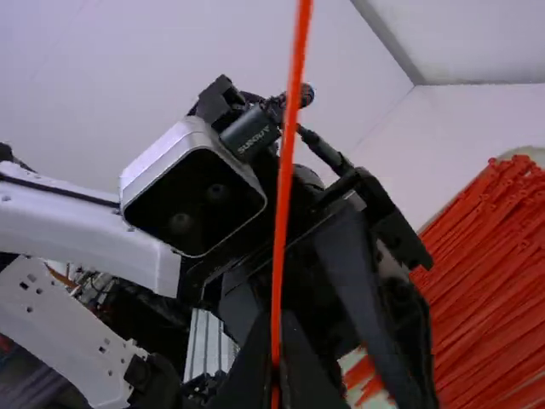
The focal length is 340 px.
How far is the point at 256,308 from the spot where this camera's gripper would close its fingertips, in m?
0.042

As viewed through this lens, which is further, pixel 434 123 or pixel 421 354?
pixel 434 123

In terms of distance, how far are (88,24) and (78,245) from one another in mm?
631

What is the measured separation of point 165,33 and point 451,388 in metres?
0.778

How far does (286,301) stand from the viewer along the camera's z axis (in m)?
0.155

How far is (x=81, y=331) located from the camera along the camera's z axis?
34.8 centimetres

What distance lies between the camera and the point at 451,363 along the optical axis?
1.060 feet

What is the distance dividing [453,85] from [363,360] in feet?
1.936

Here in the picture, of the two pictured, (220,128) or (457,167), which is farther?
(457,167)

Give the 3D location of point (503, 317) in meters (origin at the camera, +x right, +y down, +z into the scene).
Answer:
(0.220, 0.104, 0.316)

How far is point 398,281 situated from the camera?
14.3 centimetres

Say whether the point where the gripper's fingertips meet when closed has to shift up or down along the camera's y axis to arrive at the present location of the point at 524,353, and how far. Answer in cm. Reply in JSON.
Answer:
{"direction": "down", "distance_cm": 9.0}

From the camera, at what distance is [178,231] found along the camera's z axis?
0.450 ft

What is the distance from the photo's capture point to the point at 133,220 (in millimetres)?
127

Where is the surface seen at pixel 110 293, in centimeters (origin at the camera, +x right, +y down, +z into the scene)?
(-103.0, 53.7, 209.4)

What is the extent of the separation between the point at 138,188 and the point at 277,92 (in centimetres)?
70.9

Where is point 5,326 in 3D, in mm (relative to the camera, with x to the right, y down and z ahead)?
(-252, 111, 311)

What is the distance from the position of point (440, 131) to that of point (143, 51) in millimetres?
626

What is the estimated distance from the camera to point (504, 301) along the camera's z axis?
32.3cm

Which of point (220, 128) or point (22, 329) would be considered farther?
point (22, 329)

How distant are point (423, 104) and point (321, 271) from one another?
2.321 ft

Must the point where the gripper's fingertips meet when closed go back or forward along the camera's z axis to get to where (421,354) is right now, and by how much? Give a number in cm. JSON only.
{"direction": "forward", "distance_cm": 2.4}

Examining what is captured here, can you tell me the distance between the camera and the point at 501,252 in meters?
0.359

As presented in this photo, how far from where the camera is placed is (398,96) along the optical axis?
0.825 meters

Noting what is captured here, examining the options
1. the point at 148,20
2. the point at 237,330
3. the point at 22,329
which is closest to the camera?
the point at 237,330

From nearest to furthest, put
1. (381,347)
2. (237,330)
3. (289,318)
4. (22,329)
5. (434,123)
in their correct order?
(289,318)
(381,347)
(237,330)
(22,329)
(434,123)

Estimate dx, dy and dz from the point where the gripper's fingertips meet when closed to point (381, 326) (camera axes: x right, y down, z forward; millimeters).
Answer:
(34, 3, 13)
